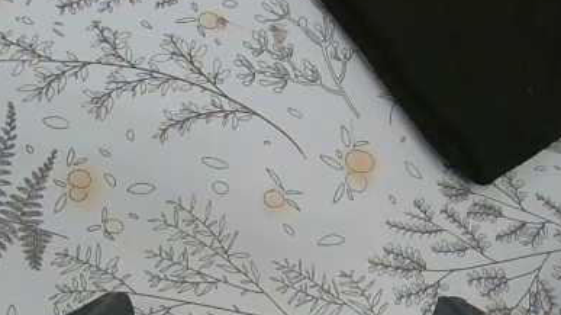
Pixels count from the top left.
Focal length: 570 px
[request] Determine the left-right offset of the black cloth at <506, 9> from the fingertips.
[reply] Right 101 millimeters
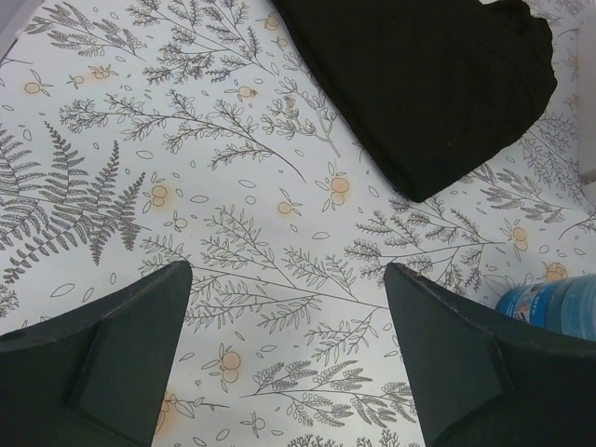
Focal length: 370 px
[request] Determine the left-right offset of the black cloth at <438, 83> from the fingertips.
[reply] Right 108 millimeters
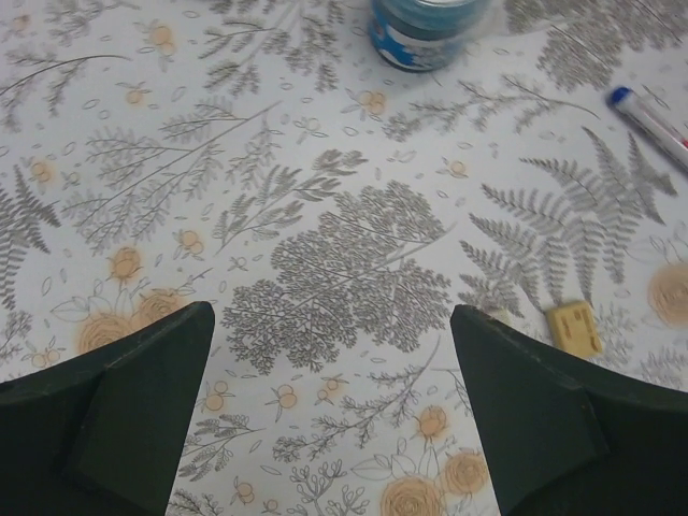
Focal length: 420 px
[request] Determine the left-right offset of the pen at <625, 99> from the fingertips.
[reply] Right 173 millimeters
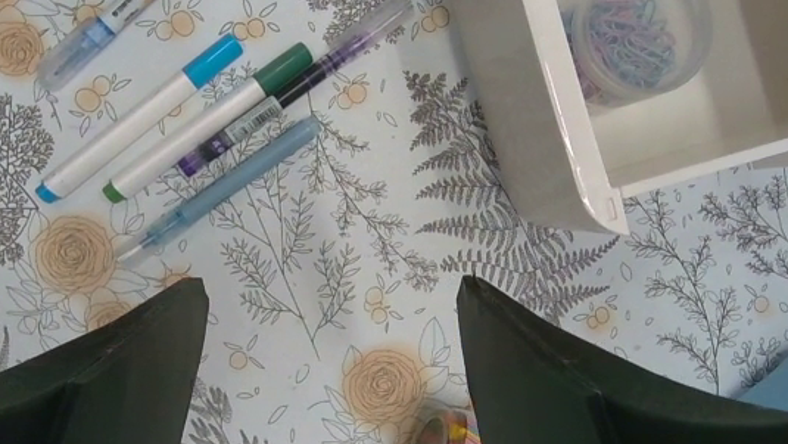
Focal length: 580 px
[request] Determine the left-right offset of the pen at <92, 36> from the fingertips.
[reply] Left 118 millimeters
